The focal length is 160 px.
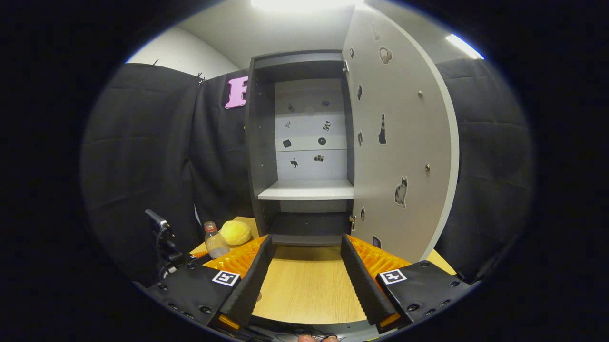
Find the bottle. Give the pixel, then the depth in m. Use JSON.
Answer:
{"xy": [215, 242], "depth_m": 0.350}

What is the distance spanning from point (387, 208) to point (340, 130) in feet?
1.820

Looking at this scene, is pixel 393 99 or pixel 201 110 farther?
pixel 201 110

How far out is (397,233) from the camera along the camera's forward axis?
183mm

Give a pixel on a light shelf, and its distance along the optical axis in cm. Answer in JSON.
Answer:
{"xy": [307, 189], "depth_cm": 56.1}

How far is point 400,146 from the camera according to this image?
184 millimetres

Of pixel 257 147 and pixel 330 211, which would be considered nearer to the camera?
pixel 257 147

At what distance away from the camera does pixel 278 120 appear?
2.281 feet

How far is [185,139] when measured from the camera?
0.732m

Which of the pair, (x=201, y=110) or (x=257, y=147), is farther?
(x=201, y=110)

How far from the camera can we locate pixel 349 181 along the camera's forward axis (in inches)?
25.11

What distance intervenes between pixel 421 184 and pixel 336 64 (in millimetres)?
580

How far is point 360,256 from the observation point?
0.098m

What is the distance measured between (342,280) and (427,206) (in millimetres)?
477

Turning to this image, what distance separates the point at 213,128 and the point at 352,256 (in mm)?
987

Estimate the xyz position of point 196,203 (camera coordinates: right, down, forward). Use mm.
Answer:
(-687, 204, 764)

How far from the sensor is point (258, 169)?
1.705ft

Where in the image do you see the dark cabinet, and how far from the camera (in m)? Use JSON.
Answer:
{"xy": [261, 142], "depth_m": 0.547}

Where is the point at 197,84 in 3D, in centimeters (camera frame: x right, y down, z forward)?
(-84.1, -79.3, 73.6)

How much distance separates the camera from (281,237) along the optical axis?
554 mm
